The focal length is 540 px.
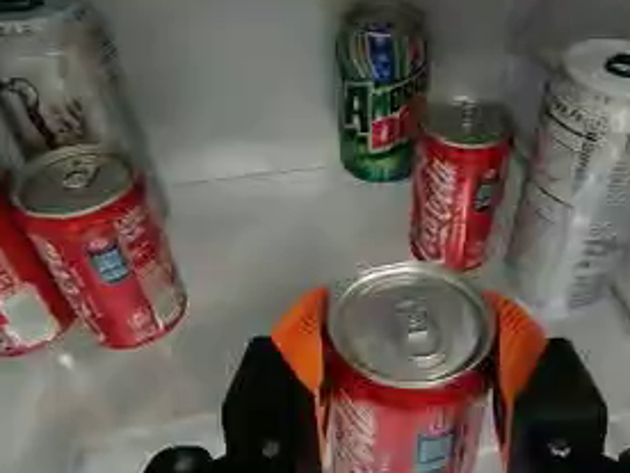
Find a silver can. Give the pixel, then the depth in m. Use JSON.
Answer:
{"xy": [51, 74], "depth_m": 0.297}

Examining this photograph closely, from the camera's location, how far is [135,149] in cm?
35.2

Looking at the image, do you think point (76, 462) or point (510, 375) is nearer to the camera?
point (510, 375)

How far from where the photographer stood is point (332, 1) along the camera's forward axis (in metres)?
0.380

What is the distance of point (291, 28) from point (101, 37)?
0.133 m

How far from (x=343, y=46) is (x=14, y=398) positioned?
280 mm

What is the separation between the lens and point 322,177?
454 mm

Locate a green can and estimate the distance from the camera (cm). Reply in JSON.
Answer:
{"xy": [384, 94], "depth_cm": 36.4}

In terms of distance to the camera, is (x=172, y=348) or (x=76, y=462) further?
(x=172, y=348)

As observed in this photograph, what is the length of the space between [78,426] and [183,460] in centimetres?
20.9

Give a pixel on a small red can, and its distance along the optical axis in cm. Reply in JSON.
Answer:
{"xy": [459, 190], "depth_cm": 30.4}

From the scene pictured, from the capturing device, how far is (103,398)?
1.057ft

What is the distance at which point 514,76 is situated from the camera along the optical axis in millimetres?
414

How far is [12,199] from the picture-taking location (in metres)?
0.273

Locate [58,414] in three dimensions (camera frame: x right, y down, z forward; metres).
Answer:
(-0.133, 0.095, 0.317)

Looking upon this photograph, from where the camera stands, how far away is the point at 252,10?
38.1 cm

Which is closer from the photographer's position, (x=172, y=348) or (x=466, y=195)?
(x=466, y=195)

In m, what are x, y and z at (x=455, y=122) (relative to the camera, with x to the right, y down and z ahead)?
(0.080, -0.064, 0.298)

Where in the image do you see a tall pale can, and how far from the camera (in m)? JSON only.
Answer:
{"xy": [594, 179], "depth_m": 0.238}

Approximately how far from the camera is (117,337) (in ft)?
1.050

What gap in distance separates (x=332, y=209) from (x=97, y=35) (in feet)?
0.640
